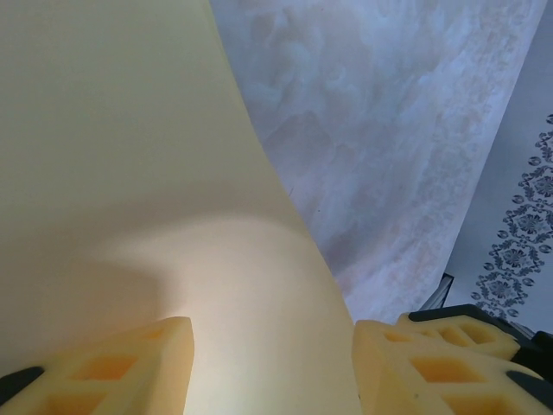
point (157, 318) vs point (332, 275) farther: Point (332, 275)
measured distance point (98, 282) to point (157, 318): 1.0 inches
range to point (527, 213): 20.3 inches
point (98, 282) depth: 3.4 inches
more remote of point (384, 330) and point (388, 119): Point (388, 119)
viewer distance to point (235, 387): 6.1 inches
